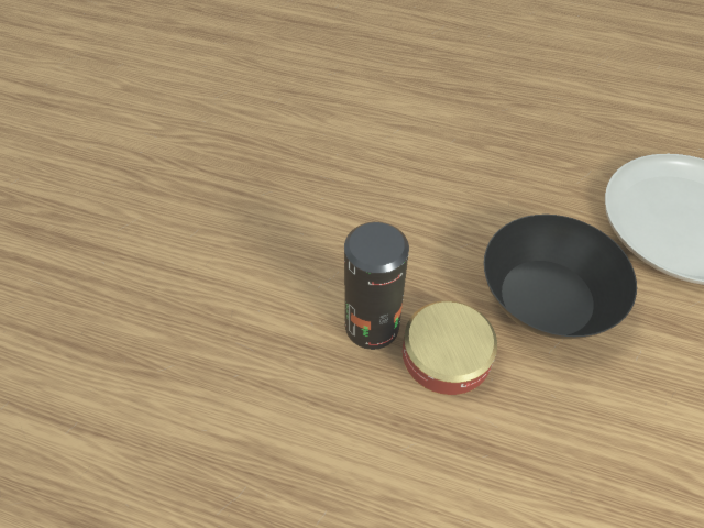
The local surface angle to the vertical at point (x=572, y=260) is 34°.
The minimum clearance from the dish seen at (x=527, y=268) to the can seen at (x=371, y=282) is 8.3 cm.
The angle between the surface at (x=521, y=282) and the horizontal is 0°.
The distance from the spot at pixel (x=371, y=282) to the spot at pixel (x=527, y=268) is 22.4 cm.
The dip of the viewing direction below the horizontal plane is 54°.
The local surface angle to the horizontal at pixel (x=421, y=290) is 0°.
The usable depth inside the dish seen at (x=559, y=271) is 4.5 cm.
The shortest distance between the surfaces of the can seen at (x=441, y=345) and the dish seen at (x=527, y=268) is 1.7 cm.
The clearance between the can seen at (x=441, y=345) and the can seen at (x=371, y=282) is 0.8 cm.
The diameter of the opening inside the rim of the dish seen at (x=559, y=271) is 14.1 cm.
